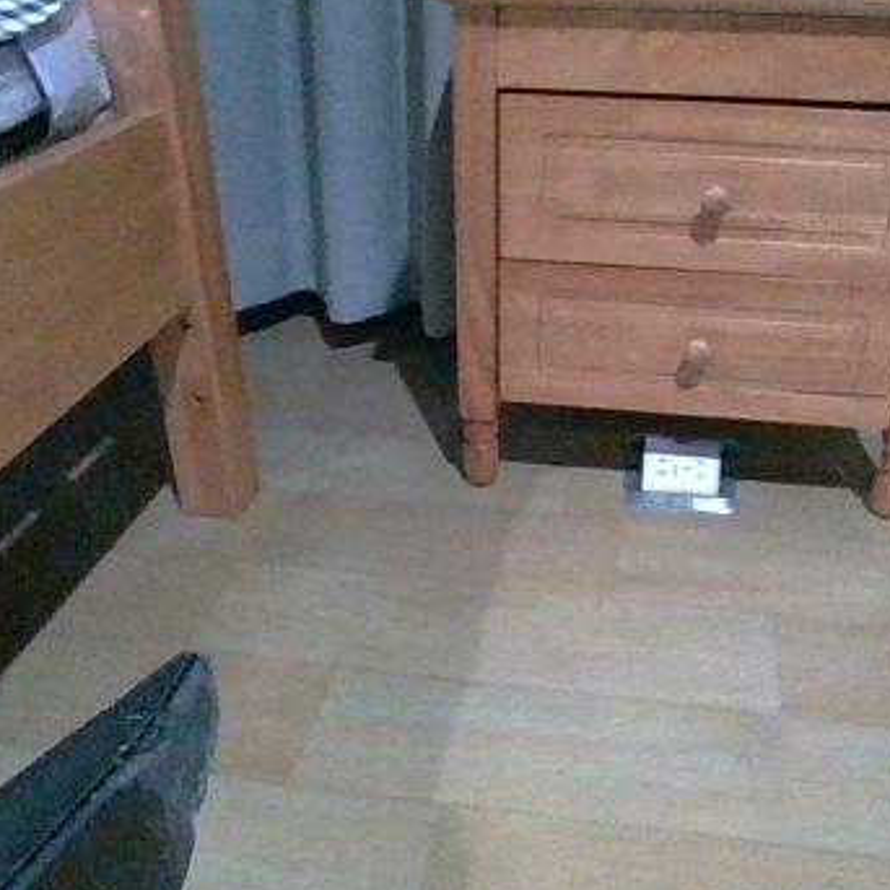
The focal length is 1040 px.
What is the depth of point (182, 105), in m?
0.796
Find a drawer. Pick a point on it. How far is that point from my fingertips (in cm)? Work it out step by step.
Where the fingertips would meet: at (621, 700), depth ≈ 10.2 cm
Drawer: at (655, 182), depth ≈ 87.1 cm
Forward = object depth − fingertip depth = 87.1 − 10.2 = 76.9 cm
Right of the fingertips ≈ 9.6 cm
Down from the fingertips ≈ -27.3 cm
Total distance = √(forward² + right² + down²) = √(76.9² + 9.6² + (-27.3)²) = 82.2 cm
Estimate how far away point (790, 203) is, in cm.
86.2
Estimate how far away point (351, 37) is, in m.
1.075
